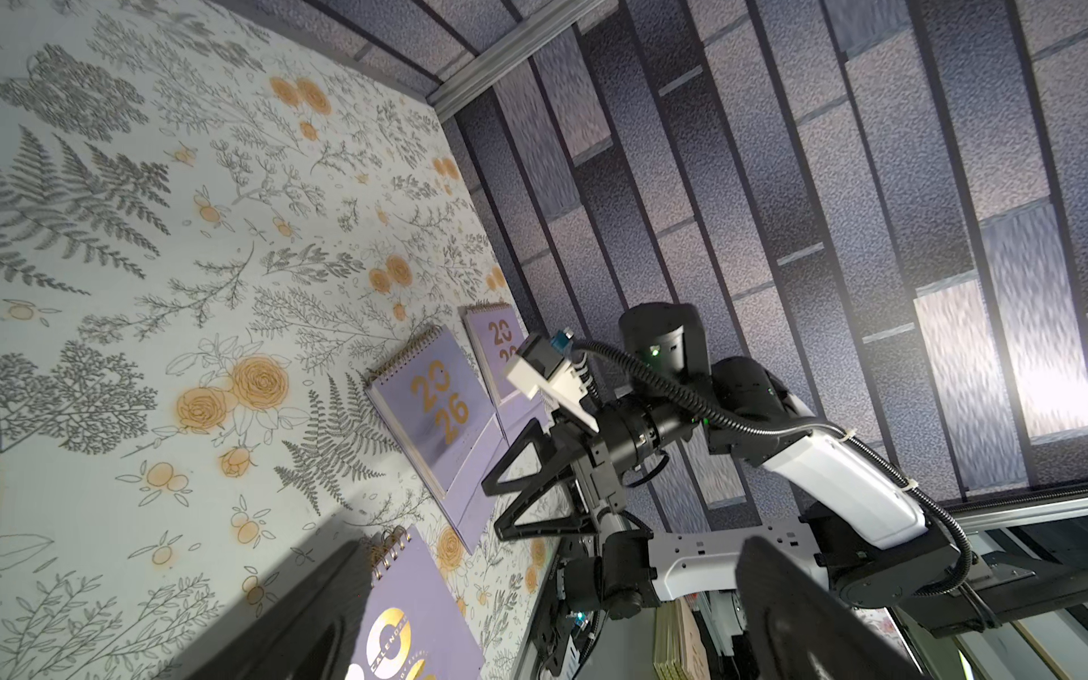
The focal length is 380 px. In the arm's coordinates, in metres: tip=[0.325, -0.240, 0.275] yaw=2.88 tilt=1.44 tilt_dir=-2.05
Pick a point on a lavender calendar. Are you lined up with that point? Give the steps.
Lavender calendar: pixel (428, 398)
Going straight down, the gripper lands at: (103, 675)
Error right in the picture ≈ 0.122 m
Error up in the picture ≈ 0.243 m
Picture right, in the arm's axes = (cos(yaw), sin(yaw)) = (cos(2.88), sin(2.88)) = (-0.966, 0.259)
Picture up, in the arm's axes = (-sin(yaw), cos(yaw)) = (-0.259, -0.966)
Move = error right × picture right + error up × picture up = 0.122 × (-0.966, 0.259) + 0.243 × (-0.259, -0.966) = (-0.181, -0.203) m
New position = tip + move = (0.325, -0.240) + (-0.181, -0.203) = (0.144, -0.443) m
Length of the move = √((-0.181)² + (-0.203)²) = 0.272 m
Lined up (within 0.02 m)? 0.272 ≥ 0.02, so no
